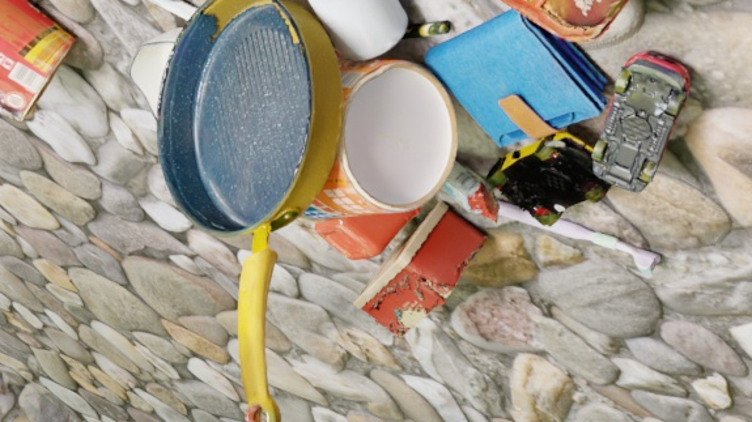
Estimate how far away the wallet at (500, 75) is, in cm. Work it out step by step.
Opposite edges: (425, 55), (606, 105)
Physical size ≈ 14.7 cm
Size in pixels = √((606 − 425)² + (105 − 55)²) = 188 px
Focal length ≈ 1200 px
Distance from the camera = focal length × physical size ÷ size in pixels = 1200 × 14.7 ÷ 188 = 93.8 cm
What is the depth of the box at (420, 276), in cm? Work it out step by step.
Opposite edges: (466, 219), (382, 325)
Physical size ≈ 13.8 cm
Size in pixels = √((466 − 382)² + (325 − 219)²) = 135 px
Distance from the camera = focal length × physical size ÷ size in pixels = 1200 × 13.8 ÷ 135 = 122.7 cm
